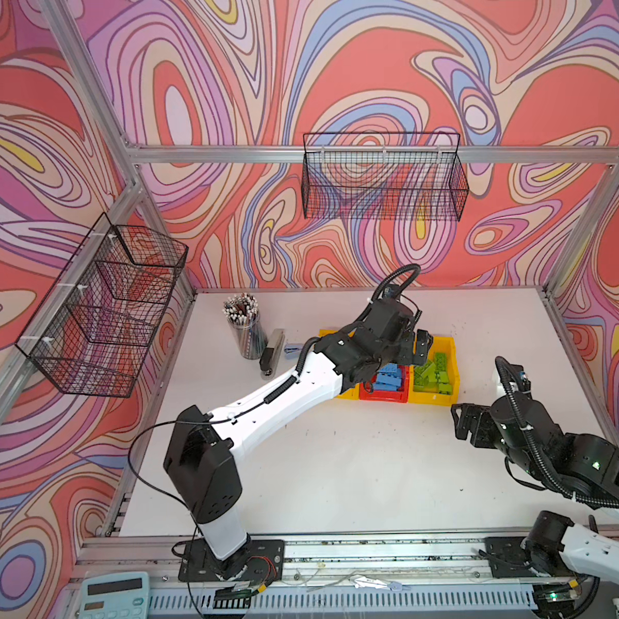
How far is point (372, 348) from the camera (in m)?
0.593
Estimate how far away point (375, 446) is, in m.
0.911
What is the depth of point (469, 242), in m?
1.171
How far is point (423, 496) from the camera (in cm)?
82.6
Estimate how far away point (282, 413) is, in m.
0.493
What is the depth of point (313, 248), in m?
1.170
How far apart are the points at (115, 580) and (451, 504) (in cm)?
66.4
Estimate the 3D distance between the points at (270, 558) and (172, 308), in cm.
78.8
